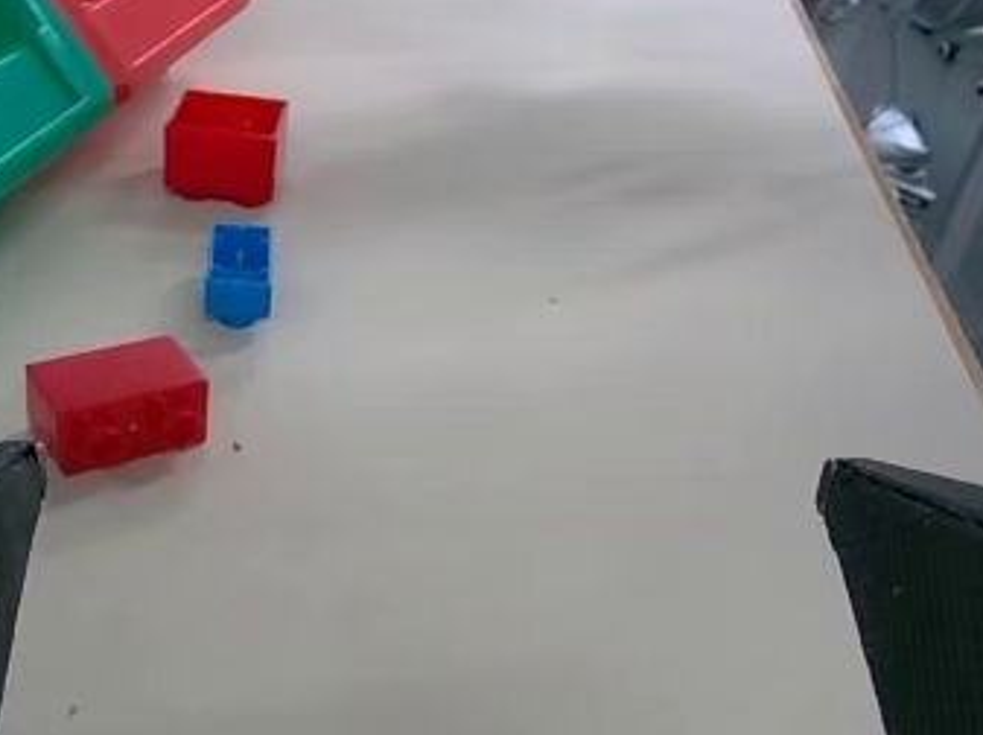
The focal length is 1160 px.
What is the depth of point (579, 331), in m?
0.289
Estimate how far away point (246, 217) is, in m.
0.324
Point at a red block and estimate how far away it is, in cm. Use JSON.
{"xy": [123, 403], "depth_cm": 22.4}
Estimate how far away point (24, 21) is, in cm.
30.0
